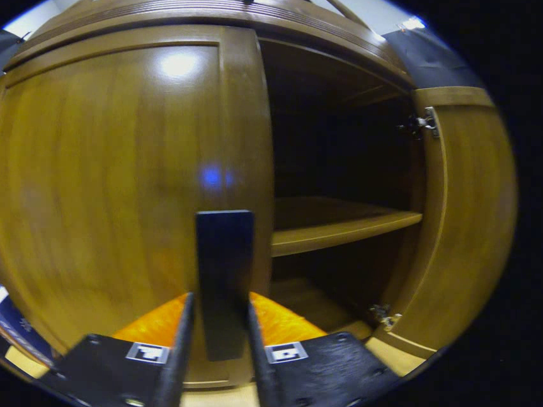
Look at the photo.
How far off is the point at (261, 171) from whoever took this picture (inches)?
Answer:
5.0 in
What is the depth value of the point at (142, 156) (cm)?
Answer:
10.0 cm
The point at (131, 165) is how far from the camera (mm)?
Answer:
99 mm
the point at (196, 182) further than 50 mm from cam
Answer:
yes
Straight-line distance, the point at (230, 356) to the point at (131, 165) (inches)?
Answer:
7.0 in
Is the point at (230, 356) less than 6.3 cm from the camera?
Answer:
no
